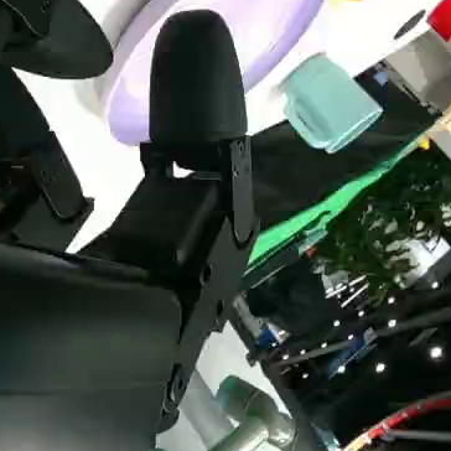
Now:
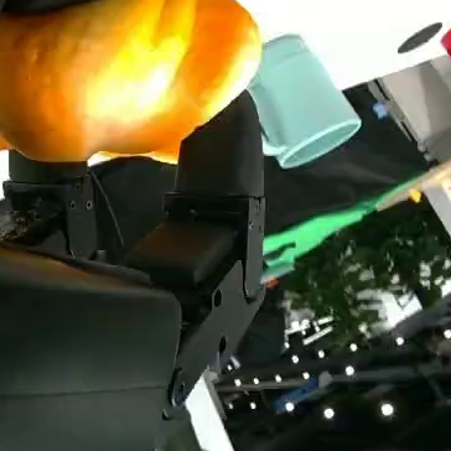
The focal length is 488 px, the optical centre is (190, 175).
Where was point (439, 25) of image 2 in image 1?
[423, 11]
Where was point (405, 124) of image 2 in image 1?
[406, 86]
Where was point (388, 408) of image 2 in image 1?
[436, 351]
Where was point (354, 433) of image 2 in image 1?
[409, 380]
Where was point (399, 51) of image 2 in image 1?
[395, 38]
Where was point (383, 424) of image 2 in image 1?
[434, 367]
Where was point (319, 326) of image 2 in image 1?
[353, 286]
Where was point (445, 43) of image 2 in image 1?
[430, 22]
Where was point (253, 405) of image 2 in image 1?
[305, 375]
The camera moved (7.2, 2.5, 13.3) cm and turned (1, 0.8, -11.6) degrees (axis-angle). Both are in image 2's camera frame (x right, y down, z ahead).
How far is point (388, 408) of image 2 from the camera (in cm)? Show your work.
In image 1: (436, 351)
Lens distortion: small
With the camera's turn undone = (436, 351) rotated by (-1, -0.8, 11.6) degrees = (388, 405)
Parallax in y = 405 - 408 = -3 px, too small to triangulate
Depth by eye ≈ 431.3 cm
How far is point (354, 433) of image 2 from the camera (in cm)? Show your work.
In image 1: (409, 380)
Lens distortion: small
With the camera's turn undone = (409, 380) rotated by (-1, -0.8, 11.6) degrees = (356, 428)
Parallax in y = 428 - 433 = -5 px, too small to triangulate
Depth by eye ≈ 430.3 cm
